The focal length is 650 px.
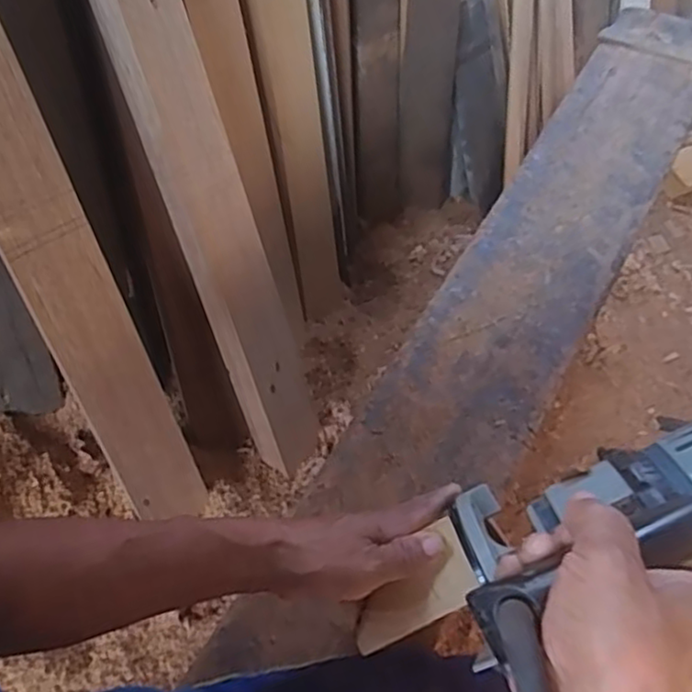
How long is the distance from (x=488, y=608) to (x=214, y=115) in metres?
0.713

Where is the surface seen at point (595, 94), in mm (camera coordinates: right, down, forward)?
(403, -430, 1127)

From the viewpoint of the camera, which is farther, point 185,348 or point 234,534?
point 185,348

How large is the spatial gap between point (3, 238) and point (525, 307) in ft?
2.116

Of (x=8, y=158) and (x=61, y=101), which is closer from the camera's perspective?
(x=8, y=158)

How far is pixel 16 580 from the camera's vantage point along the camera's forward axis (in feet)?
1.340

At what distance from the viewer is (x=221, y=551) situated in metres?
0.462

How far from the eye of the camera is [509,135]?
5.100ft

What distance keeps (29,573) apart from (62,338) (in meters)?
0.414

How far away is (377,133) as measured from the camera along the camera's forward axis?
139.4cm

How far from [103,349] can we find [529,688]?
62.6cm

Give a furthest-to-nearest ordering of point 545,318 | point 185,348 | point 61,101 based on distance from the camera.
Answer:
point 185,348 → point 545,318 → point 61,101

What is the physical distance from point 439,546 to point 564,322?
0.460m

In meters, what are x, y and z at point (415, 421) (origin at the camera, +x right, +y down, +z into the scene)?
(0.069, 0.080, 0.780)

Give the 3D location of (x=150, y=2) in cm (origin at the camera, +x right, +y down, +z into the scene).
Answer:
(-24.9, -43.7, 75.0)

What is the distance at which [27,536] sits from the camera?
420 mm

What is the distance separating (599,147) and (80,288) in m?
0.810

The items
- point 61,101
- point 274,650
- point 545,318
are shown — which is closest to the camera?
point 274,650

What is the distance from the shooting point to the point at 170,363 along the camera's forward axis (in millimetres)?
1093

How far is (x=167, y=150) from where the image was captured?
0.827 metres

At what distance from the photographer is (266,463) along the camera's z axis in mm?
1079

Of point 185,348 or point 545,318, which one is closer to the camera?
point 545,318

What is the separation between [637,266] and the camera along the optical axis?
1.669m
